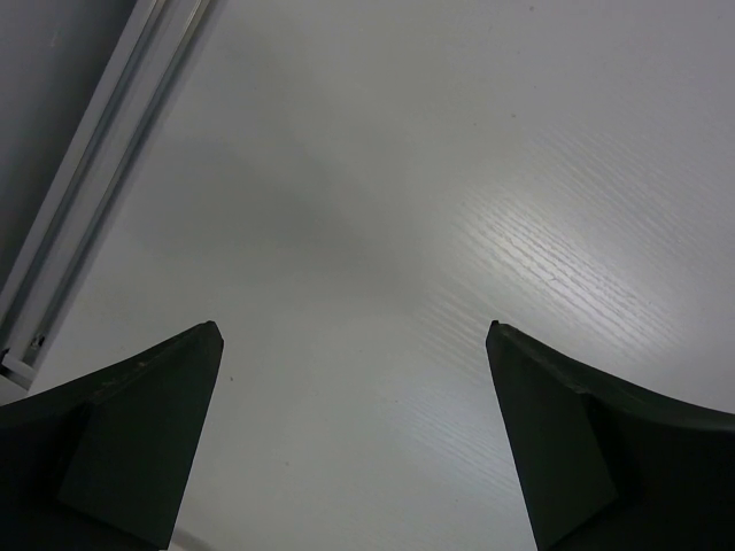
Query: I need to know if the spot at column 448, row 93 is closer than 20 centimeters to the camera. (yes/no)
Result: No
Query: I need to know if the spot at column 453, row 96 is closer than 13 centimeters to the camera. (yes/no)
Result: No
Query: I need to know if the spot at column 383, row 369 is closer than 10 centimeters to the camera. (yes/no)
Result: No
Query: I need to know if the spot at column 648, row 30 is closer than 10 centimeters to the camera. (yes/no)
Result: No
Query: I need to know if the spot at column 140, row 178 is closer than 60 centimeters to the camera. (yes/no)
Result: Yes
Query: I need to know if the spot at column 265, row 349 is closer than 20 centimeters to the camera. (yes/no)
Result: No
